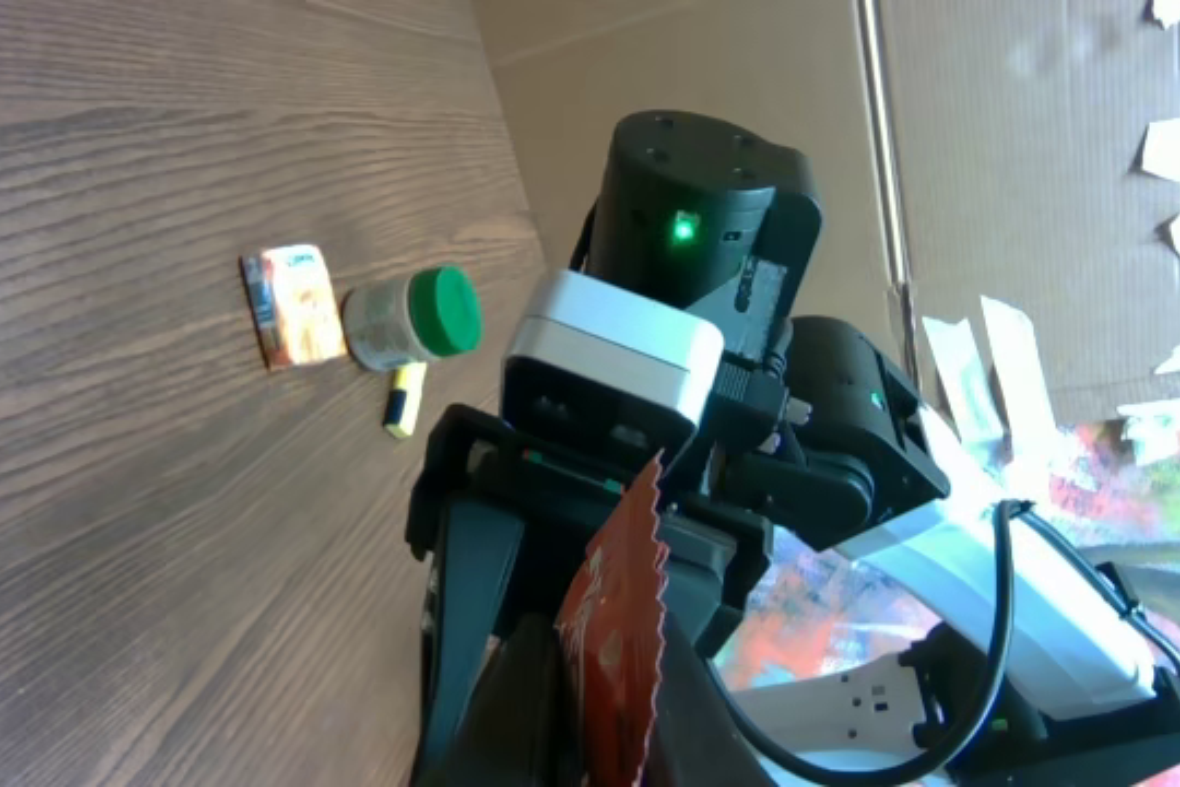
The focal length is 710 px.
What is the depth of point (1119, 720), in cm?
33.8
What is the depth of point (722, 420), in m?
0.16
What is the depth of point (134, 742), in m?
0.33
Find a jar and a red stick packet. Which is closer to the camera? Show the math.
Jar: pixel (414, 320), depth ≈ 50.0 cm
Red stick packet: pixel (612, 608), depth ≈ 7.8 cm
Depths: 7.8 < 50.0
Closer to the camera: red stick packet
